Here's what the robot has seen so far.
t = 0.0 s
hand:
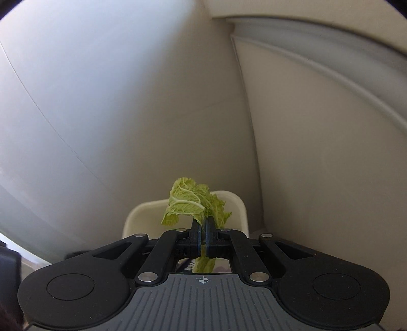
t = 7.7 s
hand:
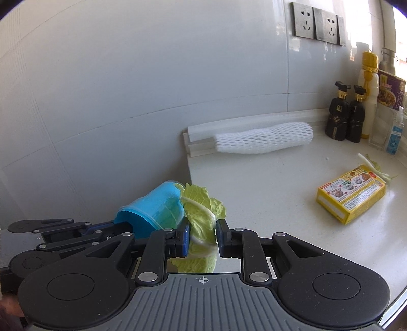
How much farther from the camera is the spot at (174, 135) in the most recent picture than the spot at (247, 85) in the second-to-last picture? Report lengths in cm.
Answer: 12.4 cm
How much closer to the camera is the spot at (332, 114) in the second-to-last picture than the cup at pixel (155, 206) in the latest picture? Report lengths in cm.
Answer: 7.7 cm
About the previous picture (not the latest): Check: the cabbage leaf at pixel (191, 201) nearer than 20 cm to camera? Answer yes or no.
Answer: Yes
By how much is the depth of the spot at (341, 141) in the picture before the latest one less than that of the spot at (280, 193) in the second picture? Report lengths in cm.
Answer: 18.0 cm
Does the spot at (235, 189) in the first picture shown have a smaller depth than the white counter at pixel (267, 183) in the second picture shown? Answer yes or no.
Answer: No
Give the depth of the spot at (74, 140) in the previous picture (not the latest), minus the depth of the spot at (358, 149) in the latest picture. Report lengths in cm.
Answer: -6.1 cm
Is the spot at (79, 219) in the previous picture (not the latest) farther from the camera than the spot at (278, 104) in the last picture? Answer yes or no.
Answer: Yes
